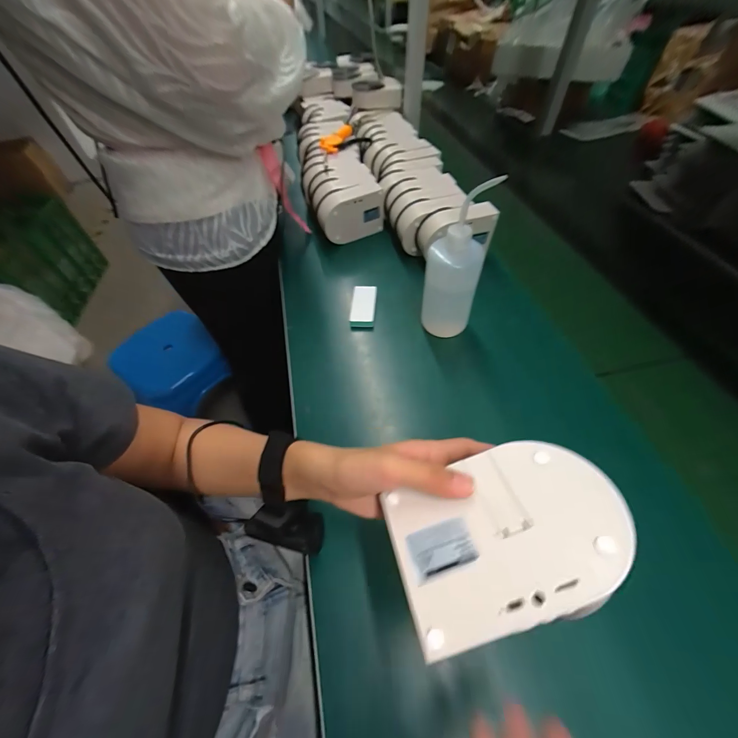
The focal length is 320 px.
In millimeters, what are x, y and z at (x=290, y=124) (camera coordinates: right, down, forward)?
(-281, -872, 1127)

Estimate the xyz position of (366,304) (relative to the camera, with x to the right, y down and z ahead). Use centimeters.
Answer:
(-0.5, -11.8, 57.3)

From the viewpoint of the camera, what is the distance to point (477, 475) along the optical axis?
0.717 ft

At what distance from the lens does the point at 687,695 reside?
0.28m

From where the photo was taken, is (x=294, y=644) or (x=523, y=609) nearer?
(x=523, y=609)

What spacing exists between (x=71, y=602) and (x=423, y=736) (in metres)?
0.33

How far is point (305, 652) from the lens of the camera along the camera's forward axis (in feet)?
1.34

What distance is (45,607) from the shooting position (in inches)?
6.04

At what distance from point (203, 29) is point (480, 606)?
560mm

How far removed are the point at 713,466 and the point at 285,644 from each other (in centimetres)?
59.7

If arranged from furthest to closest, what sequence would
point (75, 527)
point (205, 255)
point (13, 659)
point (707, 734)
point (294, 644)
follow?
point (205, 255)
point (294, 644)
point (707, 734)
point (75, 527)
point (13, 659)

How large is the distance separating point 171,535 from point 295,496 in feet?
0.31

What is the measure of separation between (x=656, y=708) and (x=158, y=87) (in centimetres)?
80.9

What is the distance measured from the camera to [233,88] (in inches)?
15.30

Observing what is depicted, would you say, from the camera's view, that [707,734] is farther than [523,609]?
Yes

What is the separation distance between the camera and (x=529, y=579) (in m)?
0.17

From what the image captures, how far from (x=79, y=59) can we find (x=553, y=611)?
0.66 metres

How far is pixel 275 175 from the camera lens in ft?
2.03

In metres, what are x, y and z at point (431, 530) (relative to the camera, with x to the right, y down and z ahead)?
(0.041, 0.106, 0.207)

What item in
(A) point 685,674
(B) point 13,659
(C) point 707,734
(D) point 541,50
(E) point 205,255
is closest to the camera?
(B) point 13,659

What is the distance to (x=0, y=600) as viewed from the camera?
140mm

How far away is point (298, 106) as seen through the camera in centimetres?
104.5

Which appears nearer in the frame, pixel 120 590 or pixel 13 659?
pixel 13 659
